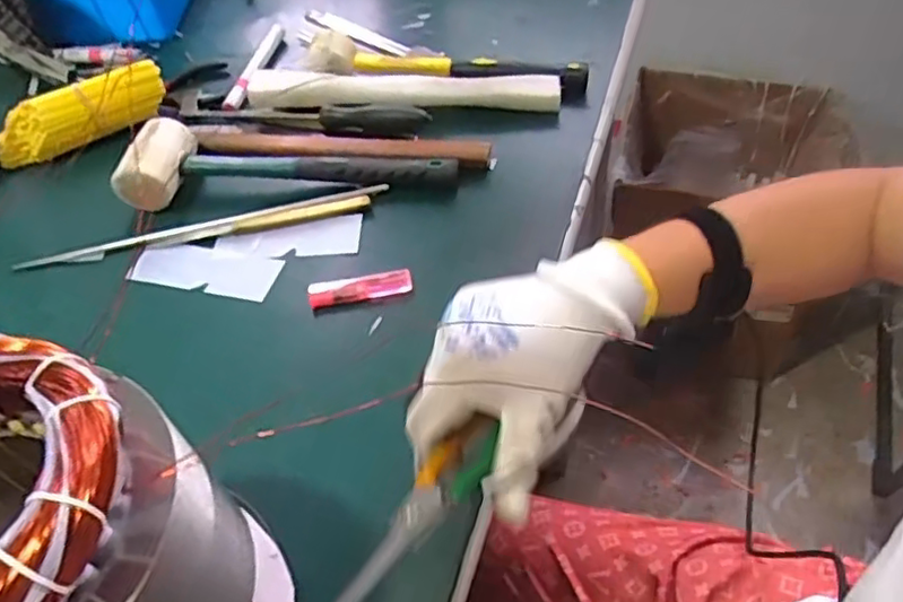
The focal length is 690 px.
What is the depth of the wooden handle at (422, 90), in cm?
66.3
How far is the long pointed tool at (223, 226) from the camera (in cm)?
57.2
